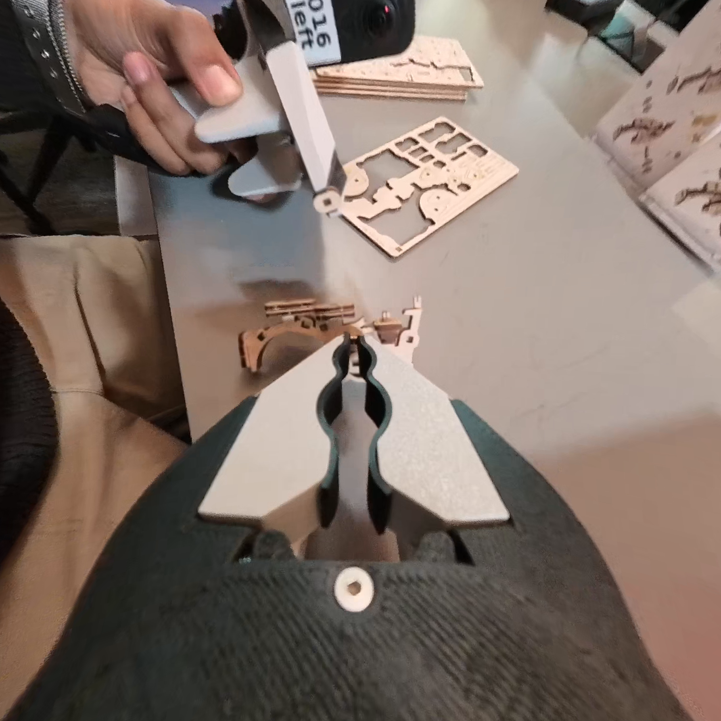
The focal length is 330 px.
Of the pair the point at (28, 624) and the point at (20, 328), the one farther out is the point at (20, 328).
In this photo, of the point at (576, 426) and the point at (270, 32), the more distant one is the point at (576, 426).
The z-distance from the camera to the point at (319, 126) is 0.140 meters.
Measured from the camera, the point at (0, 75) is 0.187 meters away.
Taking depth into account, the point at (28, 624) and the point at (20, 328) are 0.184 meters apart.
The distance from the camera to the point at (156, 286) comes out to 0.305 meters.
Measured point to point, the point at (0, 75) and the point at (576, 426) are 0.388 meters apart.
